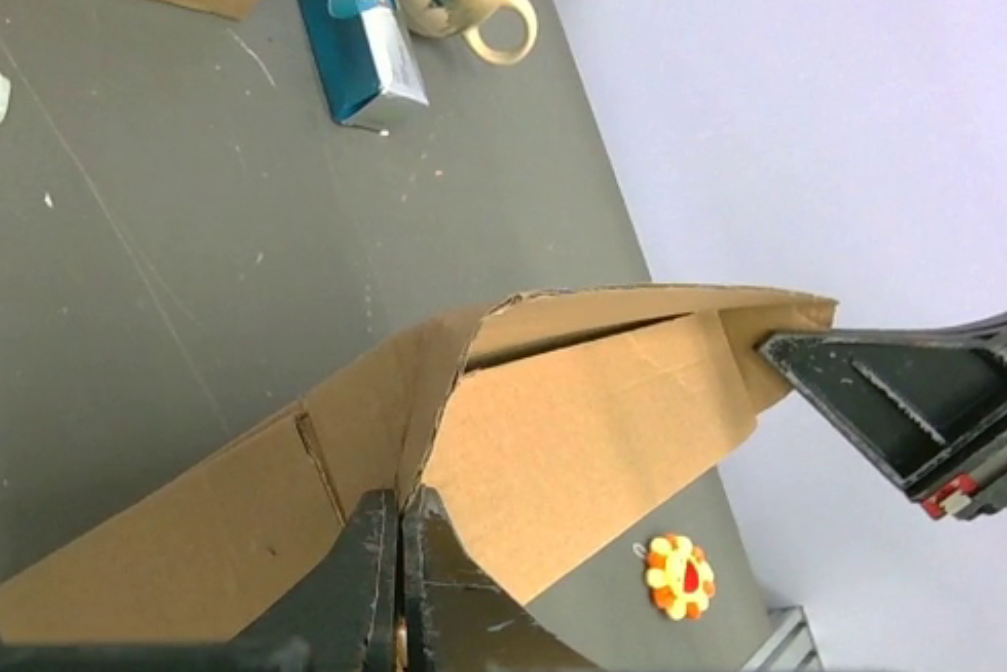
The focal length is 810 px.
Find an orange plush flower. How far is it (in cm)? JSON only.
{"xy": [681, 576], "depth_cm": 61.8}
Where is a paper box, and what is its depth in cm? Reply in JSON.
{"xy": [557, 416], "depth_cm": 23.5}
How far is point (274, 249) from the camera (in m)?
0.443
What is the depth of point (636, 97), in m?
0.831
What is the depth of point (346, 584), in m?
0.096
